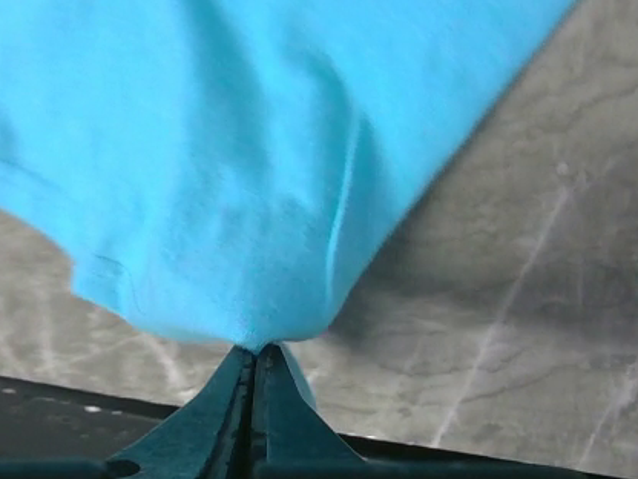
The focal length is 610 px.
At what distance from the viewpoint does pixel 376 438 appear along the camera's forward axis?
19.5 cm

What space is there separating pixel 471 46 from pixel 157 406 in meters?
0.176

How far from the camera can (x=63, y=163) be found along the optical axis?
18.6 centimetres

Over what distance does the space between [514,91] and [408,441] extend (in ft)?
0.369

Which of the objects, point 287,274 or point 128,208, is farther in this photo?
point 128,208

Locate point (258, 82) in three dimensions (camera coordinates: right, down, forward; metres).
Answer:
(-0.015, -0.038, 0.151)

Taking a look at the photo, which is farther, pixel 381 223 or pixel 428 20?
pixel 381 223

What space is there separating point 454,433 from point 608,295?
0.212 ft

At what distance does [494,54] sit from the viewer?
5.12 inches

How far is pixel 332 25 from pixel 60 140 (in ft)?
0.309

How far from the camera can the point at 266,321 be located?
154 mm

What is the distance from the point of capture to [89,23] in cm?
16.2

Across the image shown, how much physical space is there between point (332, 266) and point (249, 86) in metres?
0.049

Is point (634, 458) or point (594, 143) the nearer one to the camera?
point (594, 143)

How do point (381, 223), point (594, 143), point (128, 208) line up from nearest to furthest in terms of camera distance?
point (594, 143) < point (381, 223) < point (128, 208)

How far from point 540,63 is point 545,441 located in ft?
0.342

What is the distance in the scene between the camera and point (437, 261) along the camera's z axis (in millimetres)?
158

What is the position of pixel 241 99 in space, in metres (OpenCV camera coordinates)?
(-0.020, -0.035, 0.152)

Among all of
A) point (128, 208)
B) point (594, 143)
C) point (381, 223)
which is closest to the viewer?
point (594, 143)

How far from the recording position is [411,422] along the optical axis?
187 mm

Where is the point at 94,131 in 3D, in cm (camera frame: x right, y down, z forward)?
(-6.6, -3.2, 17.6)

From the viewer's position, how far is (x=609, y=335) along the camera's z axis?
0.150 meters

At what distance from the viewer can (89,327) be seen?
0.225 m
